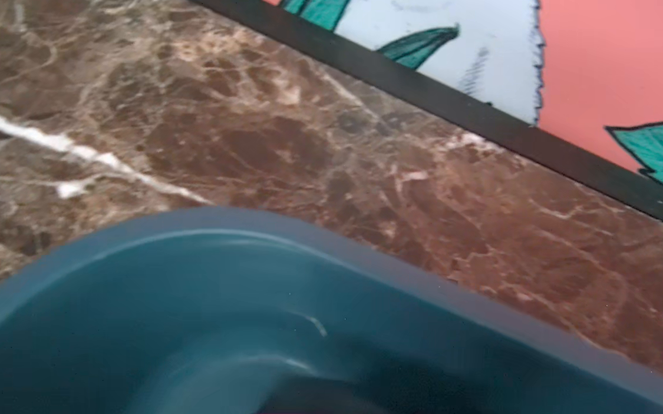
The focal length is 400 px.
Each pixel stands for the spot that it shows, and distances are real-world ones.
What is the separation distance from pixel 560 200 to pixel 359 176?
8.8 centimetres

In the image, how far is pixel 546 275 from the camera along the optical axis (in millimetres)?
150

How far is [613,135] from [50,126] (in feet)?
0.82

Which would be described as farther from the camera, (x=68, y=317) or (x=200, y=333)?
(x=200, y=333)

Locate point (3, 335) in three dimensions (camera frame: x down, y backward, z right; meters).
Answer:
(0.021, -0.072, -0.056)

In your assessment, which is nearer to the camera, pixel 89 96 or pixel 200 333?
pixel 200 333

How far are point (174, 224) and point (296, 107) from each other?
0.11 meters

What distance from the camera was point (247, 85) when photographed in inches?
7.07

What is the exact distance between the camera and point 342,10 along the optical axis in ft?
0.70

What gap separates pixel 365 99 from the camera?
180 millimetres

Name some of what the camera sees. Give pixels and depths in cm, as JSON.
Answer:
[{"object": "bin", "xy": [50, 387], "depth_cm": 8.5}]

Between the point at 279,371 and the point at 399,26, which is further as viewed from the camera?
the point at 399,26

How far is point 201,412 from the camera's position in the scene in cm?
11.9

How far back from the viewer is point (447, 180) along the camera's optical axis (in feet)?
0.54

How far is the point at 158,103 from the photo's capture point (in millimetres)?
173

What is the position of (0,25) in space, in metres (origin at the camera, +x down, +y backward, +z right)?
(-0.067, -0.184, -0.133)

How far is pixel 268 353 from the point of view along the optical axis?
126 millimetres

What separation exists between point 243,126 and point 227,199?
32 mm
